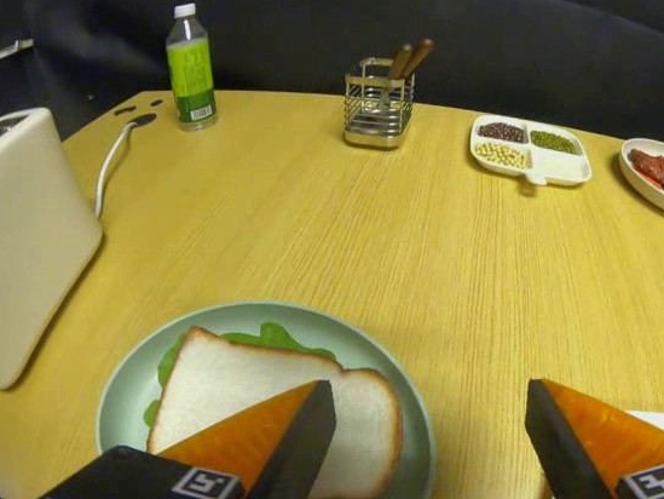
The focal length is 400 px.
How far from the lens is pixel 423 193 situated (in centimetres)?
39.1

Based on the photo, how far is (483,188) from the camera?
0.39 m

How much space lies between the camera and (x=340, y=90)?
64.4cm

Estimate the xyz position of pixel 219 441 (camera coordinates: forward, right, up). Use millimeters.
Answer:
(108, -40, -67)

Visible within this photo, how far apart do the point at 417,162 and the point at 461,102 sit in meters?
0.26

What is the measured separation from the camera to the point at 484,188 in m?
0.39

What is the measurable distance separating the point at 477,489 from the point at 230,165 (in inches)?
17.11

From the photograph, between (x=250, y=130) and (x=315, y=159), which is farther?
(x=250, y=130)

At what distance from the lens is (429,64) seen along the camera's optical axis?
0.57 m

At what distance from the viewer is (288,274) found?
31.8 centimetres

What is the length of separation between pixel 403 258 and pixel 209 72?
17.10 inches

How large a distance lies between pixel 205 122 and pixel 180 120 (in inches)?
1.61

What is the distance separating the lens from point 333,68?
61.7 centimetres

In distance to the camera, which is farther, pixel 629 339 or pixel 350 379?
pixel 629 339

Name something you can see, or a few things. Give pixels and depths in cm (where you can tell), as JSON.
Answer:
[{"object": "bottle", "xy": [190, 67], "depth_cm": 48.2}, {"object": "desk", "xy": [477, 267], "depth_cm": 30.7}, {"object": "divided dish", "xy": [531, 149], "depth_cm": 41.9}, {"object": "wire caddy", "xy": [377, 103]}]

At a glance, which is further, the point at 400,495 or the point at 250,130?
the point at 250,130

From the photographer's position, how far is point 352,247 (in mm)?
336

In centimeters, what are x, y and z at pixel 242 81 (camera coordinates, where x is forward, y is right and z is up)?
(67.8, -18.8, 35.2)
